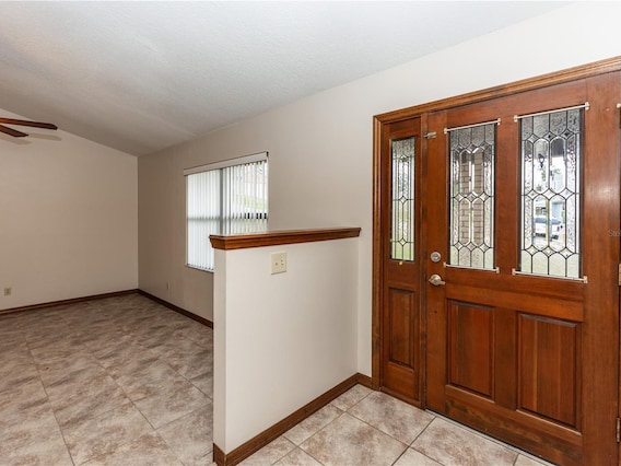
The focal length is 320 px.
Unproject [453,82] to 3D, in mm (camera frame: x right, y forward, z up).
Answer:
(911, 2111, 963)

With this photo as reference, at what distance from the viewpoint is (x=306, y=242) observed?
7.05 ft

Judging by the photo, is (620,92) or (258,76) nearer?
(620,92)

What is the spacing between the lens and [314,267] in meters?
2.24

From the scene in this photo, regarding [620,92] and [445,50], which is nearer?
[620,92]

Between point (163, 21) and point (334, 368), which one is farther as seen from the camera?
point (334, 368)

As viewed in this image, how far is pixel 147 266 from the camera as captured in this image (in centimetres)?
544

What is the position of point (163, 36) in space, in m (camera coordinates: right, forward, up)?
(-1.01, 2.18, 1.35)

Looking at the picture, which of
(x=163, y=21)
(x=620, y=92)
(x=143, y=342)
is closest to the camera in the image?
(x=620, y=92)

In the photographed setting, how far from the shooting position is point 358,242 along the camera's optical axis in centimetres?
258

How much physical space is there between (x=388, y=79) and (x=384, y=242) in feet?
3.92

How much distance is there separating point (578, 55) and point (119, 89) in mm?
3559

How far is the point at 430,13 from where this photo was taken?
1.82 m

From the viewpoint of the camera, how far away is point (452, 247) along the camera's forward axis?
2156 millimetres

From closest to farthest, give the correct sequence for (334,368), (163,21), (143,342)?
(163,21) < (334,368) < (143,342)

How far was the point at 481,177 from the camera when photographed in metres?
2.05

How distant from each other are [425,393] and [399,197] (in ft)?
4.53

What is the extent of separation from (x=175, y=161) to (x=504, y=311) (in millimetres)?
4416

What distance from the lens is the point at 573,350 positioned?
177 centimetres

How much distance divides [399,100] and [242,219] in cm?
212

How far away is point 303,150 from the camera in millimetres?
2935

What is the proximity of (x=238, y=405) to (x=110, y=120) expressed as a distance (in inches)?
154

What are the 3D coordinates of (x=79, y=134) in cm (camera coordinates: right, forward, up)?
(-356, 482, 152)
